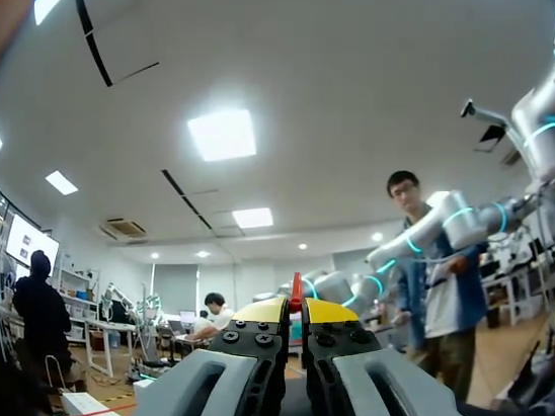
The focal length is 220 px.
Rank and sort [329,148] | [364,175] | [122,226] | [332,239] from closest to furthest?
1. [329,148]
2. [364,175]
3. [122,226]
4. [332,239]

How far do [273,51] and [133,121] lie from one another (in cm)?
146.4

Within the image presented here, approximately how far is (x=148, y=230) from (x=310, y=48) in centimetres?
401.4

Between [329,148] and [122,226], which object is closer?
[329,148]

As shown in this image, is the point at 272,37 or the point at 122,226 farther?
the point at 122,226

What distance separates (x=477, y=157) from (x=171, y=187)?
15.750ft

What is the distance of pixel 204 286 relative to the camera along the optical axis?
17.154 ft

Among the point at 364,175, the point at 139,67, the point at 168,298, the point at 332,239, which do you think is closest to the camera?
the point at 139,67

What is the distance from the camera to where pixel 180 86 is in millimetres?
1443

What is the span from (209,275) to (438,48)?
6.239 m

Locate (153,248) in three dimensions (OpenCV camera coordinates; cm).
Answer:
(-294.0, 94.2, 439.1)

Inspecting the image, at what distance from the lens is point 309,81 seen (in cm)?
153.8

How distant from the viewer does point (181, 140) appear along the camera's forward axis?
1.967 meters

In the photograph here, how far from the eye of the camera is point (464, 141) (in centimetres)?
206.0

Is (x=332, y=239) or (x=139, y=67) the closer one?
(x=139, y=67)

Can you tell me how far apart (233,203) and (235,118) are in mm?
1563

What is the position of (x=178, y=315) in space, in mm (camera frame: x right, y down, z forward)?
(-2775, 2913, 4919)

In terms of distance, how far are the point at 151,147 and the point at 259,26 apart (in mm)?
1621

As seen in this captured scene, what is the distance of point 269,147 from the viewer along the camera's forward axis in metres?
2.208

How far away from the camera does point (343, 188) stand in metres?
3.010

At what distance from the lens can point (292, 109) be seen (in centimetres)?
180.0

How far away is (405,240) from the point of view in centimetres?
70.2

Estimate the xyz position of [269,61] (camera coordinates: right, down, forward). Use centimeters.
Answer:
(-8.5, -111.3, 135.5)
